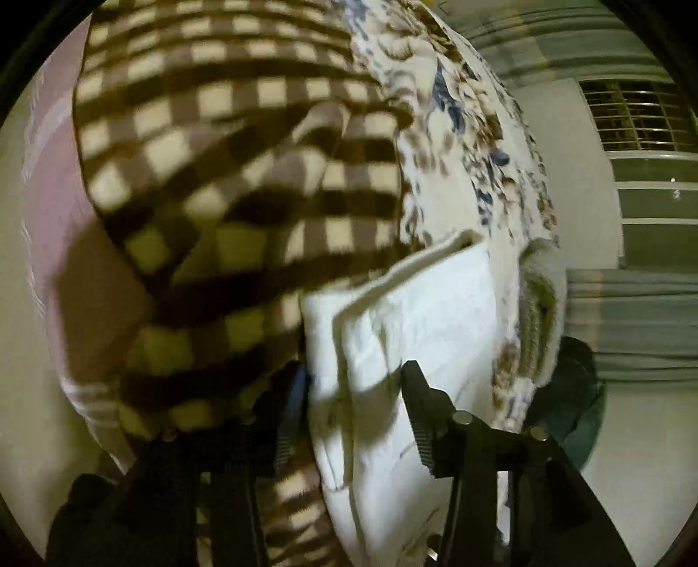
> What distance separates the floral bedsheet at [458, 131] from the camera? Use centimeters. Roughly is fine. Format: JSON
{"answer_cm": 24}
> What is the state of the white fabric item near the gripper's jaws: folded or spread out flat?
Folded
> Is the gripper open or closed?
The gripper is open.
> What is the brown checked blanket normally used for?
Keeping a person warm
